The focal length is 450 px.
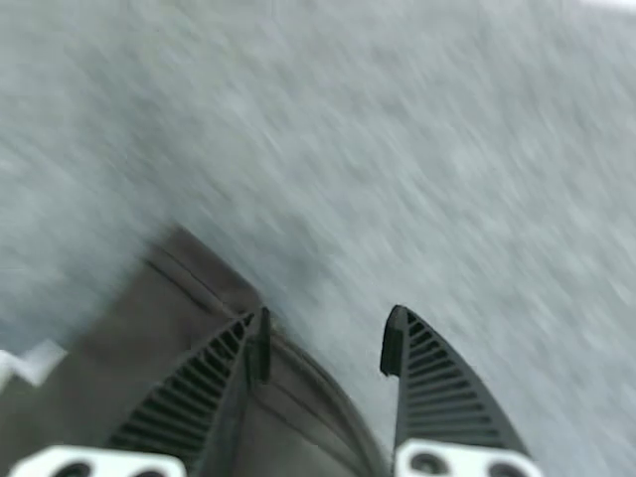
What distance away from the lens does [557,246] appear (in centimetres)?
19.0

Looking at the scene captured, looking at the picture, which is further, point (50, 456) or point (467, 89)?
point (467, 89)

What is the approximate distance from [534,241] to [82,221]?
0.189 meters

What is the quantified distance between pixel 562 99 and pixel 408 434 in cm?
18.9

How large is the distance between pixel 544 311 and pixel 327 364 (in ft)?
0.296

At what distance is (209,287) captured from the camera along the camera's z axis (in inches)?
7.01

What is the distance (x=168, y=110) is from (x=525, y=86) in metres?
0.166

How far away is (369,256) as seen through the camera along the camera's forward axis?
18.8 cm

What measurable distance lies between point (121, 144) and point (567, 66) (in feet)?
0.692

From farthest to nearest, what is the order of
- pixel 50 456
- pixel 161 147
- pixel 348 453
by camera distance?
pixel 161 147, pixel 348 453, pixel 50 456

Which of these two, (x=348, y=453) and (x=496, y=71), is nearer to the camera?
(x=348, y=453)

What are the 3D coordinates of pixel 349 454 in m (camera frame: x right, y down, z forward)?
(0.009, 0.078, 0.163)

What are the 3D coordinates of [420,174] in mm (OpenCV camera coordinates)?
(42, -28, 198)

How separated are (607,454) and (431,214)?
0.111 metres

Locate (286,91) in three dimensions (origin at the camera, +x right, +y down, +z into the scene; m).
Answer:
(-0.018, -0.068, 0.208)

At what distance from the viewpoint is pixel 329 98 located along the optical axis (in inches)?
8.16

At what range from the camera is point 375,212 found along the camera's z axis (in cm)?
19.3

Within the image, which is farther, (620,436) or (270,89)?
(270,89)

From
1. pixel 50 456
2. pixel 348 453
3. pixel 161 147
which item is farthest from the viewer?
pixel 161 147

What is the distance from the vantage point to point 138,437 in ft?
0.266

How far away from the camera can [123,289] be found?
0.178m

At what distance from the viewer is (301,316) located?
0.179 metres

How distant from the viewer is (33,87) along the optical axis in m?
0.205
